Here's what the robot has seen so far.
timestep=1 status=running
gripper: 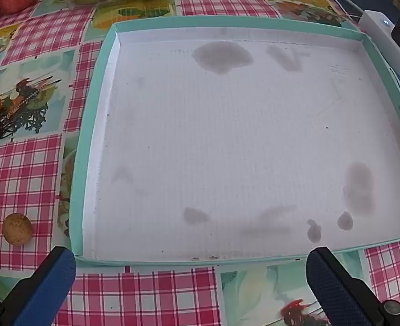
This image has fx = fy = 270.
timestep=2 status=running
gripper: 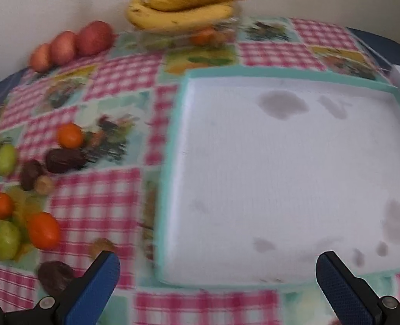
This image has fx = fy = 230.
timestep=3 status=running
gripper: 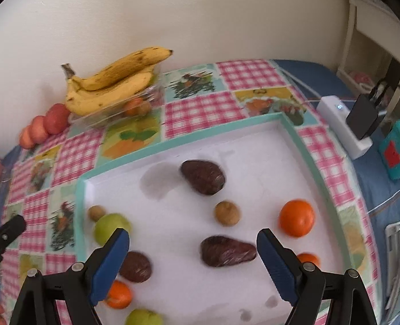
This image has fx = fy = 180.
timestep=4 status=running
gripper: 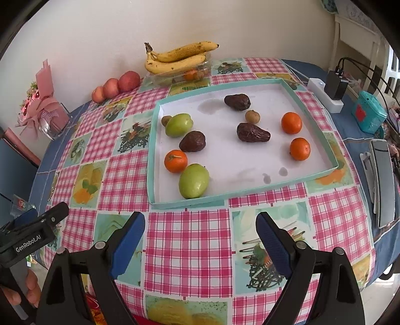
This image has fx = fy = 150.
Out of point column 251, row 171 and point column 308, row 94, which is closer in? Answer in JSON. {"result": "point column 251, row 171"}
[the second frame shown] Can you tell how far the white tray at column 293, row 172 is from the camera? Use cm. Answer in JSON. {"result_cm": 20.7}
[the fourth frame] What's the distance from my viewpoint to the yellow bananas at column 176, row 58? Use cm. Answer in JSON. {"result_cm": 34.7}
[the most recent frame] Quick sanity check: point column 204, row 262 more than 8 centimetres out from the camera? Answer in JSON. {"result": true}
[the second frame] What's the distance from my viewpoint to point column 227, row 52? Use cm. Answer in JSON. {"result_cm": 33.5}
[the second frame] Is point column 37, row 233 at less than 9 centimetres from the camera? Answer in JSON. {"result": false}
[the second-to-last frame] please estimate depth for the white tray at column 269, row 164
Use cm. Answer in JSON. {"result_cm": 20.3}
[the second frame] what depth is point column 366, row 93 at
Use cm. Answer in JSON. {"result_cm": 24.3}
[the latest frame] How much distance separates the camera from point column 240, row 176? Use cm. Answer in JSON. {"result_cm": 21.8}
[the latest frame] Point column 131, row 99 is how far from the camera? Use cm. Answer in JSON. {"result_cm": 39.7}
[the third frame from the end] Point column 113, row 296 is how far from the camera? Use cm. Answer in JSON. {"result_cm": 16.9}
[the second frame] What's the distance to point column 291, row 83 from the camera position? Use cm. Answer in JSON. {"result_cm": 26.0}
